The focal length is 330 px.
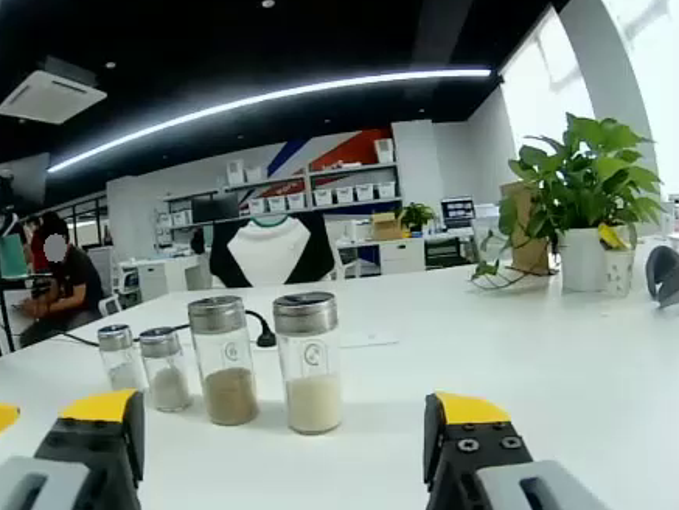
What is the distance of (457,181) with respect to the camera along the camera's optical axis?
5.007 meters

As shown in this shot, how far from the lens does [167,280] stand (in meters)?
3.079

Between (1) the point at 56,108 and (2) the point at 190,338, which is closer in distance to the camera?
(2) the point at 190,338

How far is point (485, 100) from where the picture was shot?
13.639 ft

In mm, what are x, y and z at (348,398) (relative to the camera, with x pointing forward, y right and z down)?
(331, 14, 155)

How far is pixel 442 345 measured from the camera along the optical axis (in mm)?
448

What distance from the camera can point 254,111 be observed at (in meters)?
4.298

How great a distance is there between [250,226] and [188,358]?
864 mm

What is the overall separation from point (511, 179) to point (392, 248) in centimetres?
234.5

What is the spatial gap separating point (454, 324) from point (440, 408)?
0.473 m

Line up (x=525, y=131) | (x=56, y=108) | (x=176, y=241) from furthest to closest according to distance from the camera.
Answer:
(x=176, y=241) > (x=525, y=131) > (x=56, y=108)

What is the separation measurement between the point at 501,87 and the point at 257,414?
4657 mm

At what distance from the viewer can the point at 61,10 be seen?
3.879ft

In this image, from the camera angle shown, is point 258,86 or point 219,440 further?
point 258,86

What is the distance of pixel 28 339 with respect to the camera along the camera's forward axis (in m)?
1.295

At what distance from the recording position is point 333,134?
5231 millimetres

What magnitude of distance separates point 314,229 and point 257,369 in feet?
2.839

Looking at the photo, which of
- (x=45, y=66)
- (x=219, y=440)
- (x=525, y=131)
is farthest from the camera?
(x=525, y=131)

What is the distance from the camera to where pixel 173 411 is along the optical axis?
0.299m

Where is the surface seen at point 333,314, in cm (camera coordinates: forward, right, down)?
(27.1, -0.5, 5.0)

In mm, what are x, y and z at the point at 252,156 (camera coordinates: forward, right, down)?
(5344, -1470, -1717)

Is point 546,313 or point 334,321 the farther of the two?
point 546,313

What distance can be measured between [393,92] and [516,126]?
1832 mm
